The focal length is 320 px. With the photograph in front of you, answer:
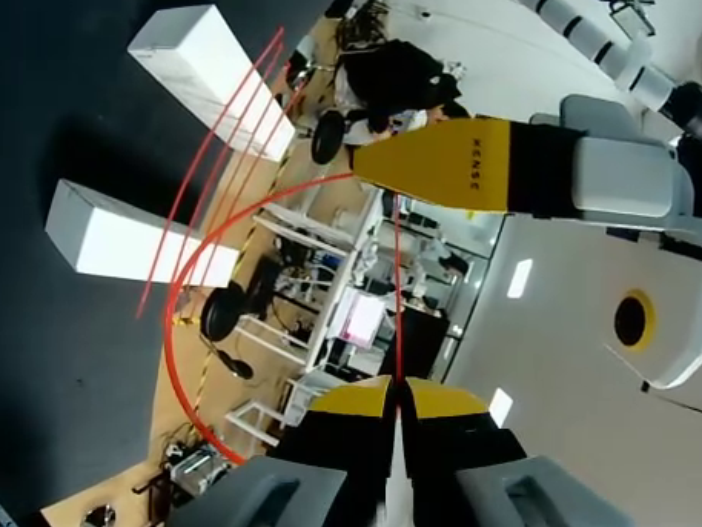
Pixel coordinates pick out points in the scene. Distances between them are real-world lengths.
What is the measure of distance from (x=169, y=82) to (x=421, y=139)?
0.372 metres

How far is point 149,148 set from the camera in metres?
0.354

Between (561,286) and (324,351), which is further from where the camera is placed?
(561,286)

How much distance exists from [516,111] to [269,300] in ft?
10.631

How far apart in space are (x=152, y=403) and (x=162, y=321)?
190 millimetres

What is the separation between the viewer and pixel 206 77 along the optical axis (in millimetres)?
271

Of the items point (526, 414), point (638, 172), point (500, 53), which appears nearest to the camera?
point (638, 172)

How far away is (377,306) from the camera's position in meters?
2.222

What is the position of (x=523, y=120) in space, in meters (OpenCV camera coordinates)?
(1.959, -1.654, 3.102)

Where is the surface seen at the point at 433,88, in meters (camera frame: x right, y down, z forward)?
(0.381, -0.848, 1.367)

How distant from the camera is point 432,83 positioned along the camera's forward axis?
1358mm

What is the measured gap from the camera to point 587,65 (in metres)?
1.798

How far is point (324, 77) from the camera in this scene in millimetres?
2115

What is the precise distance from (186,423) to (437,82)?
9.176ft

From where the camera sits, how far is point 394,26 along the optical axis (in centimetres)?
247.9

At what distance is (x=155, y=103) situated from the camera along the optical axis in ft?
1.071

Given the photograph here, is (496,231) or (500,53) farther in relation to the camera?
(496,231)

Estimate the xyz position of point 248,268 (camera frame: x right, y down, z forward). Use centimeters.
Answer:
(-76.2, 4.2, 231.1)

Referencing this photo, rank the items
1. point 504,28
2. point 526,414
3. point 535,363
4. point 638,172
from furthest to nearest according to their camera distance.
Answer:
1. point 535,363
2. point 526,414
3. point 504,28
4. point 638,172

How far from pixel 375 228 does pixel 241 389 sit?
2.102 m

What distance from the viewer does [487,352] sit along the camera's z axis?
448.3 centimetres

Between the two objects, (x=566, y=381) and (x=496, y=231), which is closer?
(x=566, y=381)

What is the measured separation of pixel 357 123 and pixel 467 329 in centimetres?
515.6
